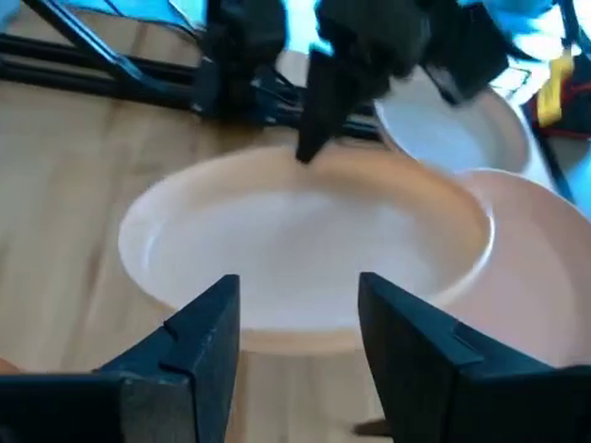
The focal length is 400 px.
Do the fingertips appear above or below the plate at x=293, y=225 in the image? Below.
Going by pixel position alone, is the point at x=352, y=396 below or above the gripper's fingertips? Below.
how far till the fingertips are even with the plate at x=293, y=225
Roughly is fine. Approximately 160mm.
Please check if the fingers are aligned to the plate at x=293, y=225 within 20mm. nope
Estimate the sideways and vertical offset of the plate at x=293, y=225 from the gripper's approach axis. Right 10mm, down 43mm.
